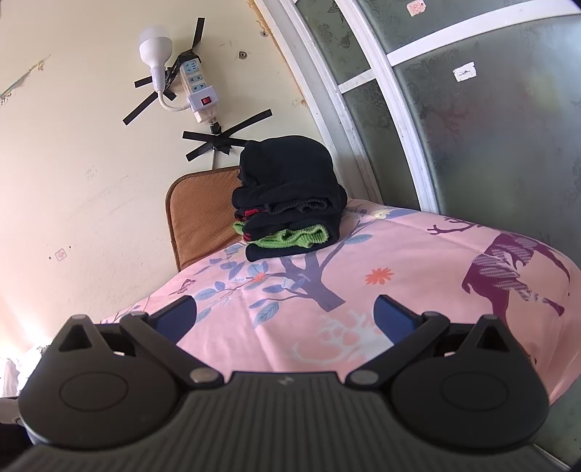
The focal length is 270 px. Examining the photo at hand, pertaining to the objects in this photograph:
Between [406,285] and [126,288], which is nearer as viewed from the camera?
[406,285]

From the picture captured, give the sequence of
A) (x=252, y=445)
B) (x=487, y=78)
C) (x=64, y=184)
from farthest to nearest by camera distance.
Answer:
(x=64, y=184)
(x=487, y=78)
(x=252, y=445)

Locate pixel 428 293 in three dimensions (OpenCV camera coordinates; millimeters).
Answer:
(141, 58, 232)

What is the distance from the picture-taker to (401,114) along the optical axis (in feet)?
1.321

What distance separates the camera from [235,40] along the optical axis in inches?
22.20

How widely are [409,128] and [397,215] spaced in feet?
0.517

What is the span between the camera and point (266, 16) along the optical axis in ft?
1.796

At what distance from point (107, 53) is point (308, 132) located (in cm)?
58.2

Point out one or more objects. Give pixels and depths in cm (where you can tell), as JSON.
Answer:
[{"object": "window", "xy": [465, 73]}, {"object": "power strip", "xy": [198, 91], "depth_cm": 50.4}, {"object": "bulb", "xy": [154, 47], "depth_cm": 43.1}]

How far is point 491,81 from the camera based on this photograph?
0.746ft

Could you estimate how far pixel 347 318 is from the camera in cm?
25.7

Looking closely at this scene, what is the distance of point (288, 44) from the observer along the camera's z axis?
1.853ft

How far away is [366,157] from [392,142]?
11.9cm

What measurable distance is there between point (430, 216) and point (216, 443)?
15.44 inches

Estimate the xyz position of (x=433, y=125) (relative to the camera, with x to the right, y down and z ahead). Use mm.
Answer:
(248, -178, 373)

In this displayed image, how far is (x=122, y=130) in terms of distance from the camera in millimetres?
522

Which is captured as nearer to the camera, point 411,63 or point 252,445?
point 252,445

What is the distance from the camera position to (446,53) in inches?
10.37
